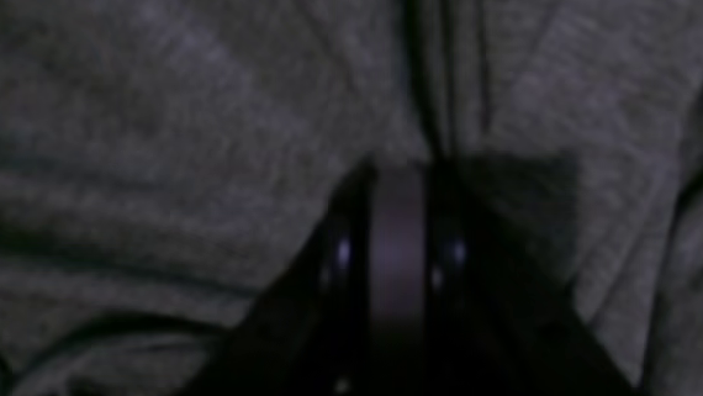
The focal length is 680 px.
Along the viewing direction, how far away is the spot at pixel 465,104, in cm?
It's roughly 10.8 centimeters from the lens.
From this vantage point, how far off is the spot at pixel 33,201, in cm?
The depth is 13.2 centimeters.
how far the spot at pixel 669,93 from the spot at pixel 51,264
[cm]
About 11.3 centimeters, straight-line.
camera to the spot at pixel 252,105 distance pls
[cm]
11.9 centimeters from the camera.
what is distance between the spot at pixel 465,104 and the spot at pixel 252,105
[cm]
About 3.6 centimeters, straight-line.
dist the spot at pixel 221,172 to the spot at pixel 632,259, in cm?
7.1 centimeters or so.
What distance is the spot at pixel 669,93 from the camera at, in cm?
The depth is 9.9 centimeters.
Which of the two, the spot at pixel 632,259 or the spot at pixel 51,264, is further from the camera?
It's the spot at pixel 51,264.
